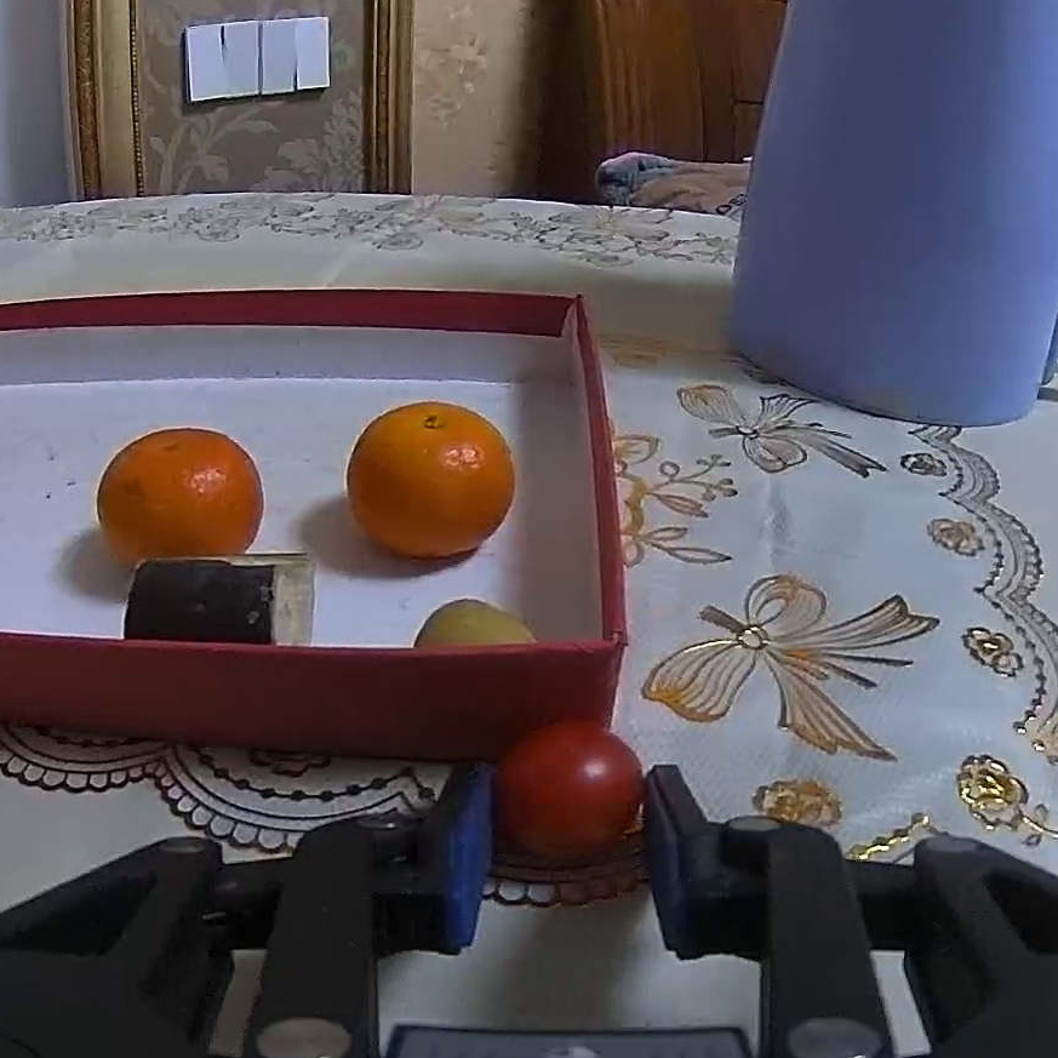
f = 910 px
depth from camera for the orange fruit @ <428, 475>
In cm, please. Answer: 22.1 centimetres
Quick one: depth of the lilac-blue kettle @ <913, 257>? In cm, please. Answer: 31.6 centimetres
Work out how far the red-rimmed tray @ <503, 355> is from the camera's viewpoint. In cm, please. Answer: 32.4 centimetres
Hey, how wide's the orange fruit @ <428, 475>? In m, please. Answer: 0.043 metres
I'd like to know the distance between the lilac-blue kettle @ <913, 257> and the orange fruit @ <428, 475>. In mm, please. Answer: 214 millimetres
